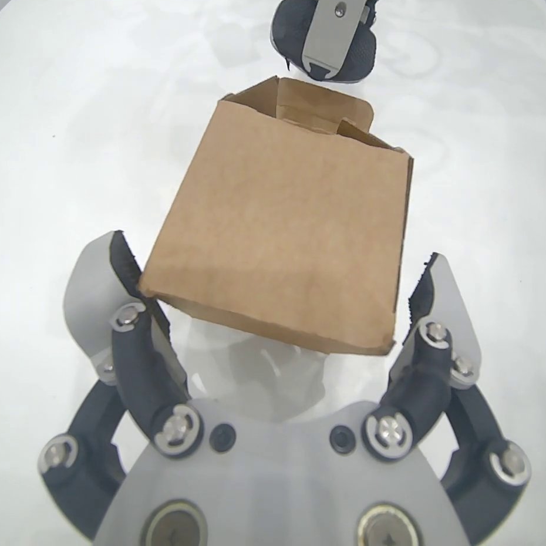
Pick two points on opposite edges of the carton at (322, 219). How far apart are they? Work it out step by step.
Actual span ≈ 8.0 cm
Edge pixels: (183, 181), (403, 242)
Span in the image = √((403 − 183)² + (242 − 181)²) = 228 px
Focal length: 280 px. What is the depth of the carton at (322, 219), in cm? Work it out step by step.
Distance = focal length × actual span ÷ span in the image = 280 × 8.0 ÷ 228 = 9.8 cm
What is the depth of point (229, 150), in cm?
10.6
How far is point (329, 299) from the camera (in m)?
0.09
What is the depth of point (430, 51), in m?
0.27
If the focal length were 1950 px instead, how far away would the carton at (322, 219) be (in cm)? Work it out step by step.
Distance = focal length × actual span ÷ span in the image = 1950 × 8.0 ÷ 228 = 68.4 cm
